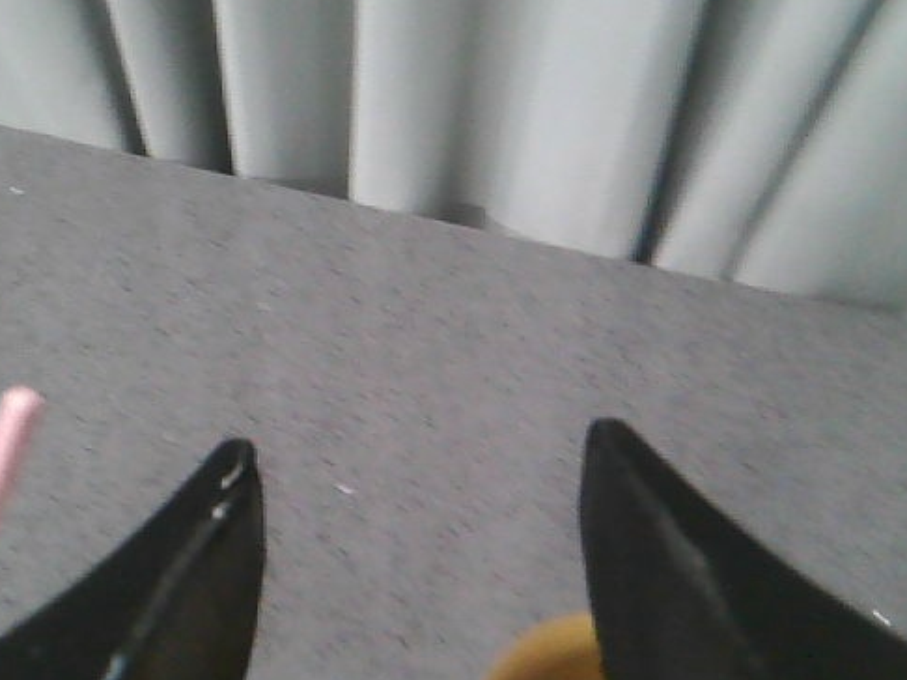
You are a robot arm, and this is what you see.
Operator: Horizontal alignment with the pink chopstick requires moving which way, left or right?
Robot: Left.
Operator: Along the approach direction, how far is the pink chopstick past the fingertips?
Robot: Roughly 0.100 m.
